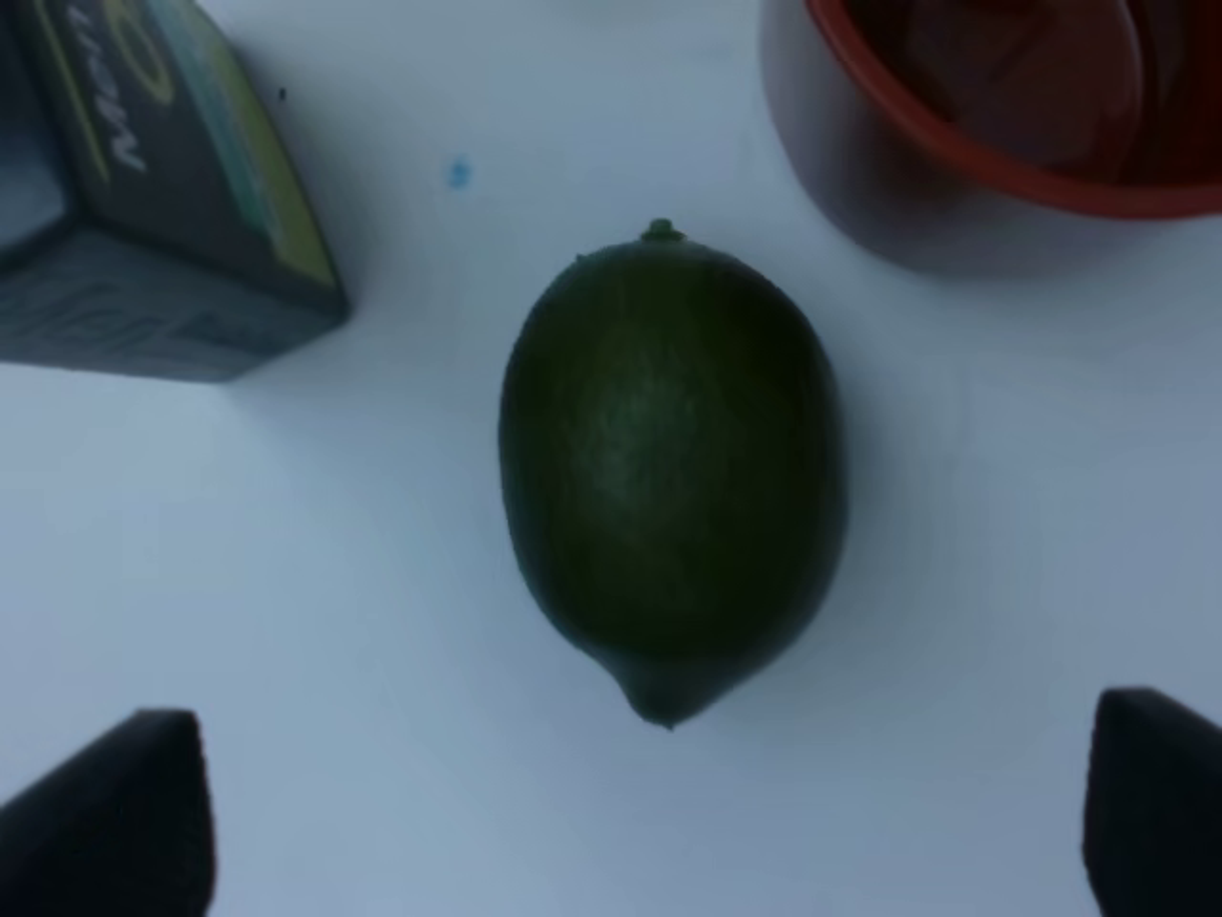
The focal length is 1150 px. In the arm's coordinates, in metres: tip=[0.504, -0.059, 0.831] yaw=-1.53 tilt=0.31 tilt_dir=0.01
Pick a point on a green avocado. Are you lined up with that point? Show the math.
Green avocado: at (669, 470)
Spot straight below the gripper: (636, 633)
Error right in the picture ≈ 0.005 m
Error up in the picture ≈ 0.026 m
Picture right, in the arm's axes = (cos(yaw), sin(yaw)) = (cos(-1.53), sin(-1.53)) = (0.041, -0.999)
Picture up, in the arm's axes = (-sin(yaw), cos(yaw)) = (0.999, 0.041)
Move = error right × picture right + error up × picture up = 0.005 × (0.041, -0.999) + 0.026 × (0.999, 0.041) = (0.026, -0.004) m
Target = tip + move = (0.504, -0.059) + (0.026, -0.004) = (0.530, -0.063) m
Distance to move = √(0.026² + (-0.004)²) = 0.026 m
Lined up (within 0.02 m)? 0.026 ≥ 0.02, so no
